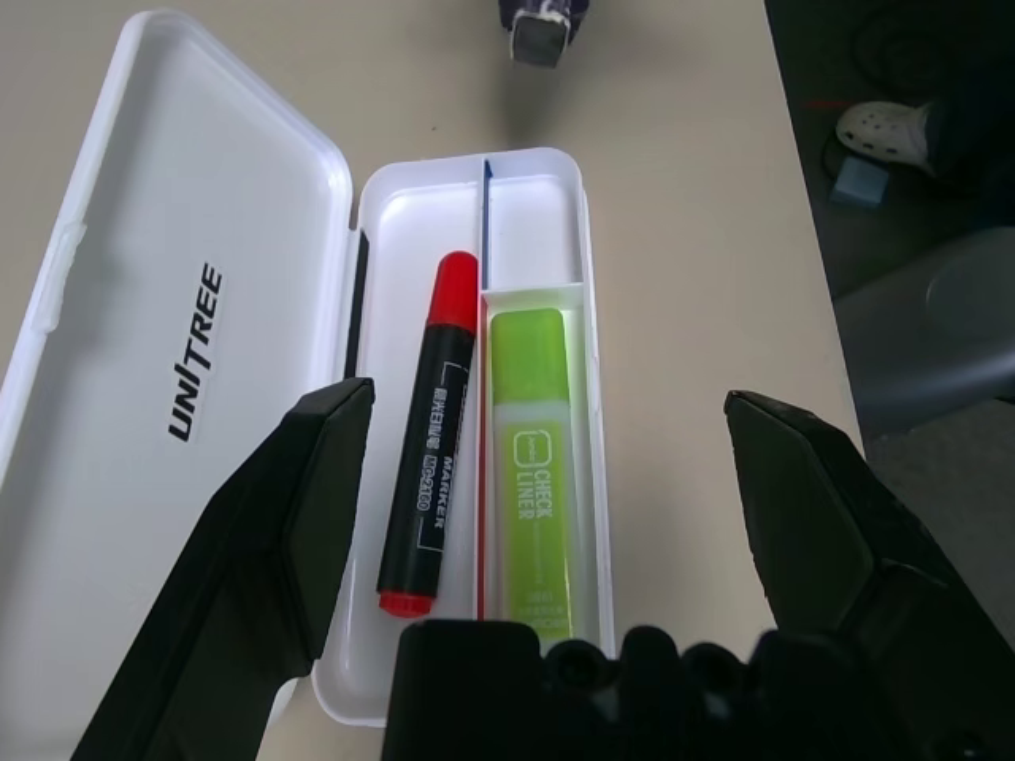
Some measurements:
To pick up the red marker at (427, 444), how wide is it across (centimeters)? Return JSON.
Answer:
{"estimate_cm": 1.8}
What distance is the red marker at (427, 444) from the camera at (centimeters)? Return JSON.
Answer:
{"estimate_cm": 20.0}
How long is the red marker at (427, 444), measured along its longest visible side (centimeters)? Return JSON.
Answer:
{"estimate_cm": 12.6}
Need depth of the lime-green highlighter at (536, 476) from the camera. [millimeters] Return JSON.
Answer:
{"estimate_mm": 193}
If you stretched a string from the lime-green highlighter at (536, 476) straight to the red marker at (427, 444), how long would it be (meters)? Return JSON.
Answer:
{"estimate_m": 0.036}
